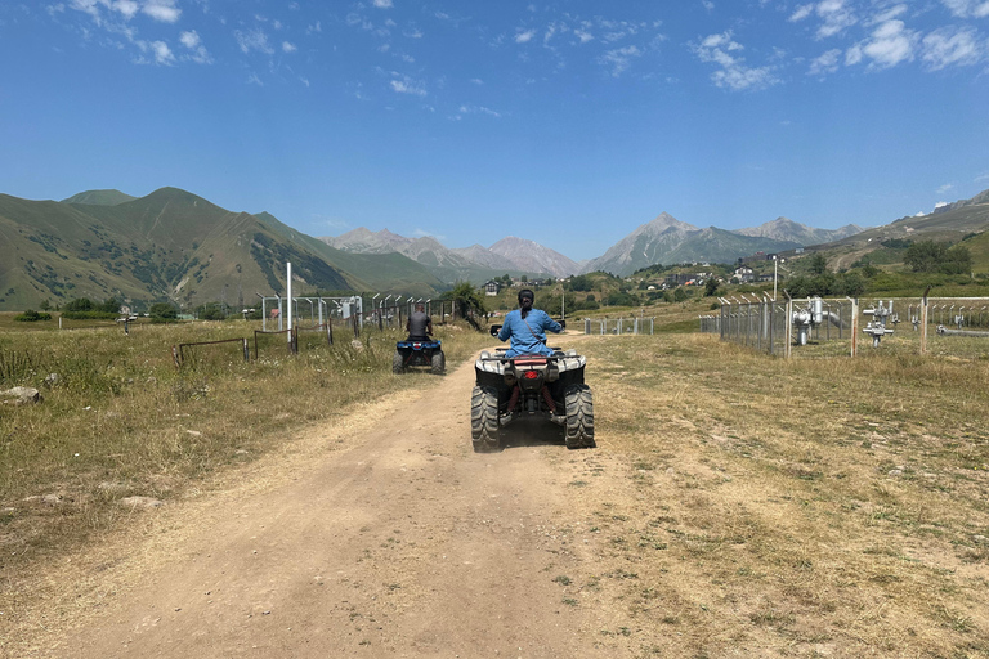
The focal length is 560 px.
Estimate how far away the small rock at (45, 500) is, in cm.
580.1
